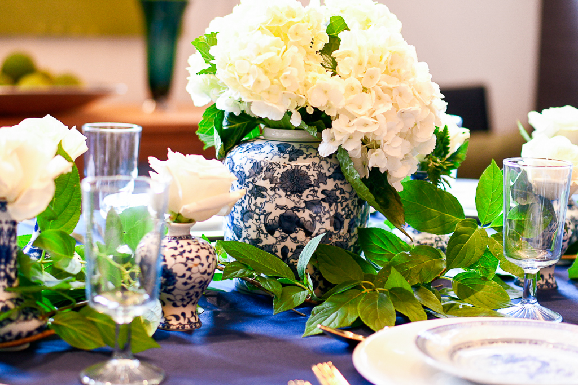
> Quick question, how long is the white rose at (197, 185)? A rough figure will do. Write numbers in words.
nine centimetres
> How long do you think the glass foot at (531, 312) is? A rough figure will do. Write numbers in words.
seven centimetres
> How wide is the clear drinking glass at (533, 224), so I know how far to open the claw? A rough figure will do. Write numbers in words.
six centimetres
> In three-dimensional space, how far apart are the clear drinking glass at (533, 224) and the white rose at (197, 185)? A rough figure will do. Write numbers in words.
thirty-four centimetres
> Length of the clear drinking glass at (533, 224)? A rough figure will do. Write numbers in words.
sixteen centimetres
